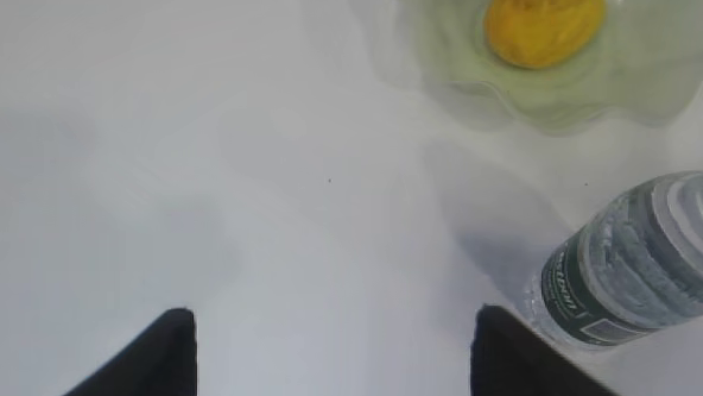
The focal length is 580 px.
How far is it, along the gripper's heading, from the fingertips to the bottle? (Unit: millimeters)
approximately 118 millimeters

How far sideways must you move the gripper to be aligned with the bottle? (Unit: millimeters)
right by 123 millimeters

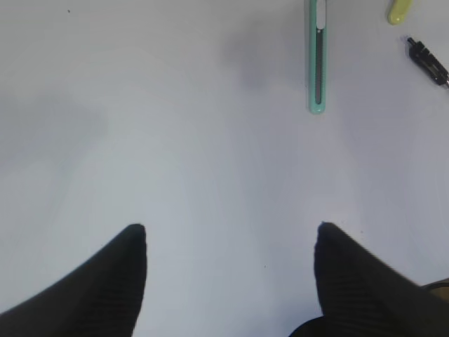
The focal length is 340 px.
How far is it, along the gripper's heading, from the fingertips to the teal knife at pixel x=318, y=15? (Unit: millimeters)
approximately 258 millimeters

How far sideways must you move the gripper to be aligned with the teal knife? (Unit: millimeters)
right by 86 millimeters

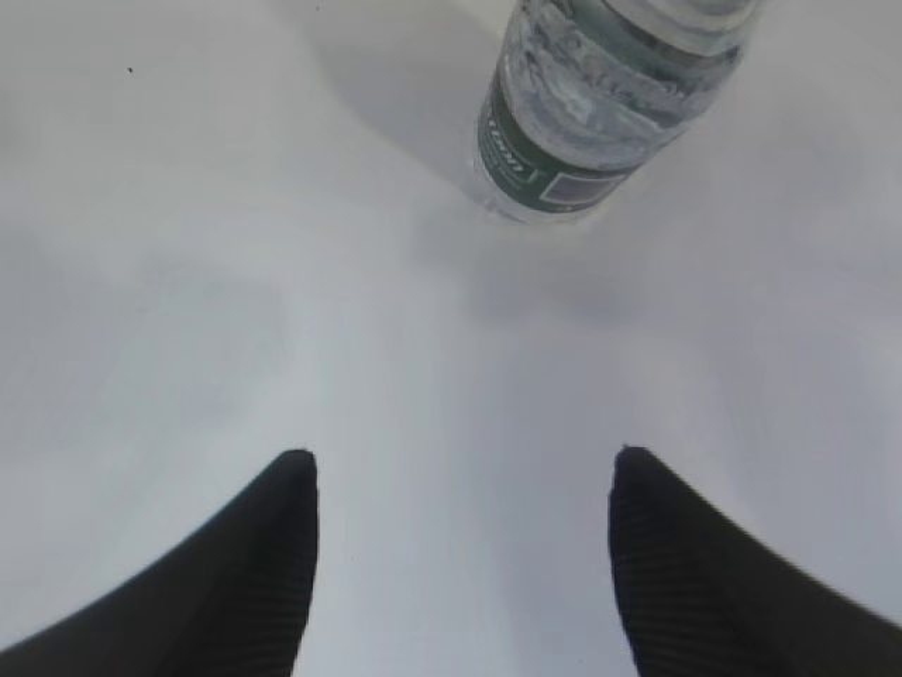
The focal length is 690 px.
How far is it, along the gripper's heading, from the fingertips to the bottle? (Unit: millimeters)
approximately 70 millimeters

How far sideways must you move the gripper to be aligned with the bottle? (Unit: millimeters)
right by 32 millimeters

